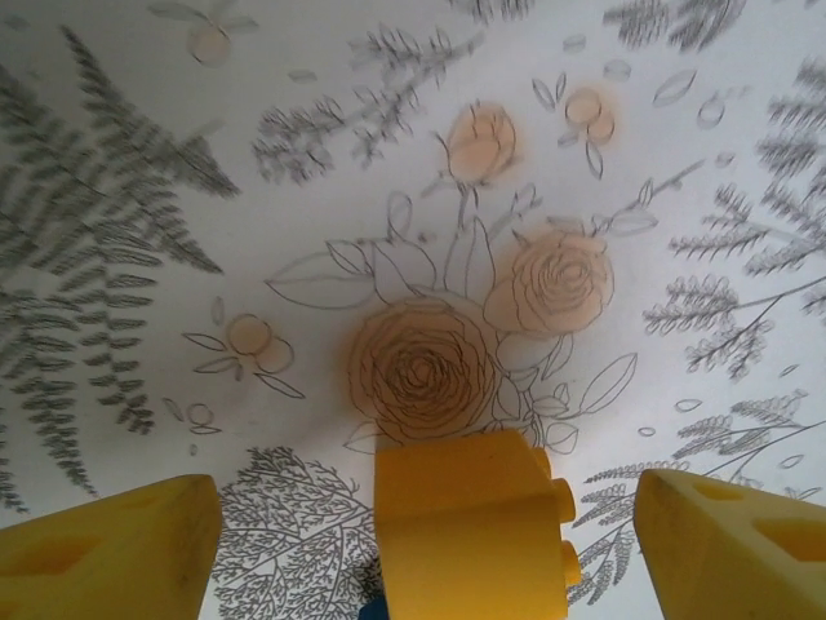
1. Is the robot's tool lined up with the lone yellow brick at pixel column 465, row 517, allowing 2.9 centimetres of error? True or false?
True
